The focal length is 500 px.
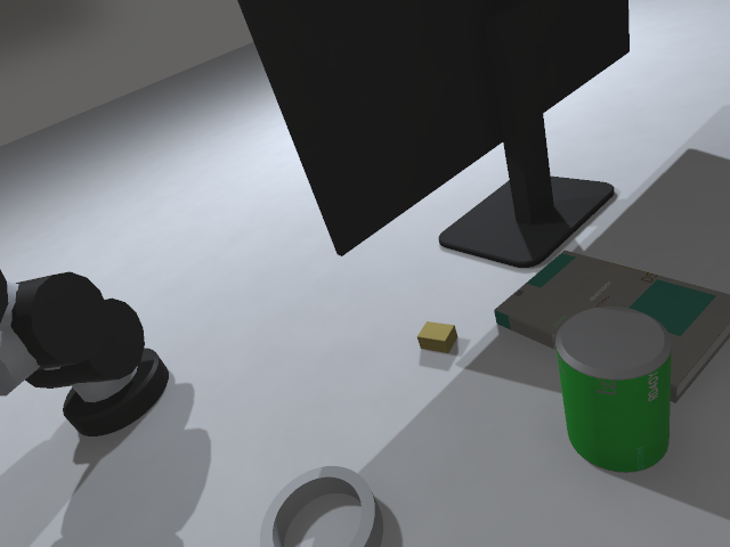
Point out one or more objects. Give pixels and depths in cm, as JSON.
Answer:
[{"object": "monitor", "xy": [437, 108], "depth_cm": 56.3}, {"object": "book", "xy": [618, 285], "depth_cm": 52.7}, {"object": "block", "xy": [437, 336], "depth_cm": 54.8}, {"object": "can", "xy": [616, 386], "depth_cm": 33.3}]

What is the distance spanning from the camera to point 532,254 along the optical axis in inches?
25.00

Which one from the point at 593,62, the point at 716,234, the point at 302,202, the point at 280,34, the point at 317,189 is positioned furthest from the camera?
the point at 302,202

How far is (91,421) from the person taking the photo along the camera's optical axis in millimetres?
593

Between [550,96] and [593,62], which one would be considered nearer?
[550,96]

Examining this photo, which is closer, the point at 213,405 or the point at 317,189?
the point at 317,189

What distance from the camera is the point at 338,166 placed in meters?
0.50

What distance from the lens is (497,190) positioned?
2.636 feet

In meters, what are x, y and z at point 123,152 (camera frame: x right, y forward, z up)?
(-1.018, 2.123, 0.513)

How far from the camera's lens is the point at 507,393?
18.92 inches

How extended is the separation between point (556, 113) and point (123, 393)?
36.55 inches

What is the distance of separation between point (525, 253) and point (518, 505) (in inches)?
13.23

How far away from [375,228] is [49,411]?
20.59 inches

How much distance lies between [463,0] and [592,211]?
1.050 ft

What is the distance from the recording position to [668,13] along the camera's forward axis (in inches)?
54.20

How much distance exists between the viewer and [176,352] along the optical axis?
2.348 ft

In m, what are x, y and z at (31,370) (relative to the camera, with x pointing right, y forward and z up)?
(-0.331, 0.499, -0.097)

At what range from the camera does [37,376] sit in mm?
581
